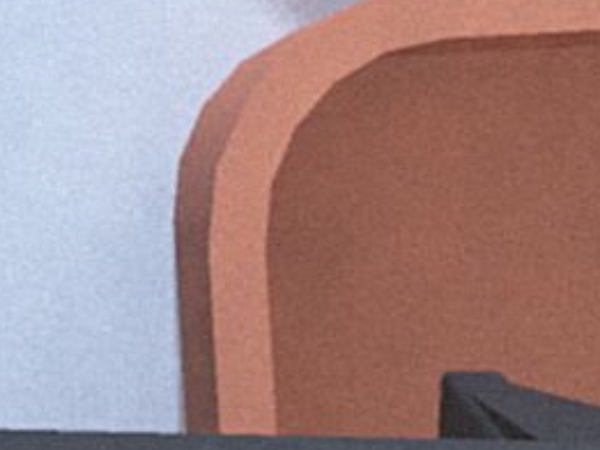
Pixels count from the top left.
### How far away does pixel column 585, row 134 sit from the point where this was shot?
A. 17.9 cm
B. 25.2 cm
A. 17.9 cm

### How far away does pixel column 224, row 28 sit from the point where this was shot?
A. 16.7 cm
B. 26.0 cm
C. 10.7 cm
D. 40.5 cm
A. 16.7 cm

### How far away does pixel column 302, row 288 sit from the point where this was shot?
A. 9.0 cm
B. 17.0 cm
B. 17.0 cm

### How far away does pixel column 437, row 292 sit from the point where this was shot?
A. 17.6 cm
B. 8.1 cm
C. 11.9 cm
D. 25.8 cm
A. 17.6 cm

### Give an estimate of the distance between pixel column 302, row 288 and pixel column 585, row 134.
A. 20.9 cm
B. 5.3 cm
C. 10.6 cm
B. 5.3 cm

